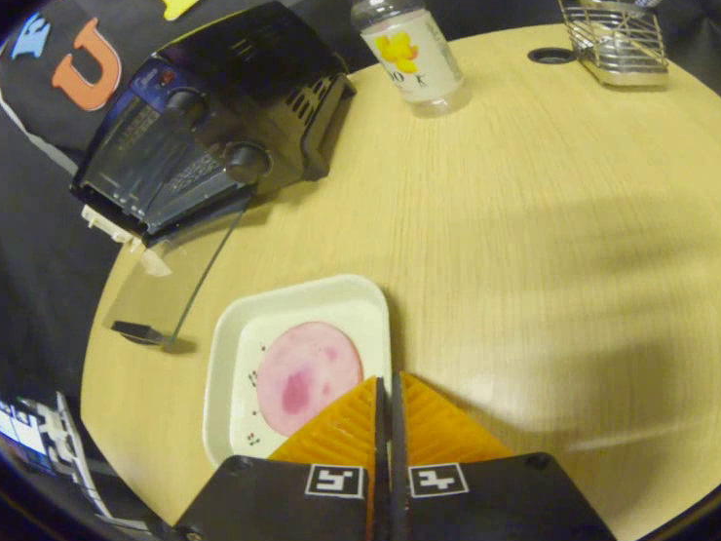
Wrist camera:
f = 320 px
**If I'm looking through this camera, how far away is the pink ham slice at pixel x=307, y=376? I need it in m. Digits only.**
0.169

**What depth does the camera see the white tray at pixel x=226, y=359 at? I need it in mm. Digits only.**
203

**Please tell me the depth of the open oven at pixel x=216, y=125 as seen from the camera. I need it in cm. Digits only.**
19.7

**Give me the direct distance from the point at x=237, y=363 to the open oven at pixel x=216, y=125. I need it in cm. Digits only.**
20.3

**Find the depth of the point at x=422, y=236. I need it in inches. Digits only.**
7.2

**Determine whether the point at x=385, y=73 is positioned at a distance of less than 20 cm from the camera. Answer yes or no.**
no

